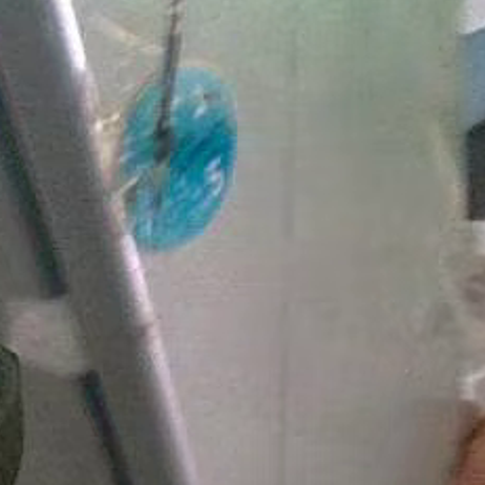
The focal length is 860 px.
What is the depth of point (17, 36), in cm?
26.0
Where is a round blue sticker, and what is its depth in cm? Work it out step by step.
Pixel: (175, 194)
Endpoints: (177, 72), (177, 246)
Apparent span = 246 - 72 = 174 px
Physical span ≈ 6.7 cm
Distance from the camera = focal length × physical span / apparent span = 860 × 6.7 / 174 = 33.1 cm
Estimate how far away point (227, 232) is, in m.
0.380
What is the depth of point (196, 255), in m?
0.360
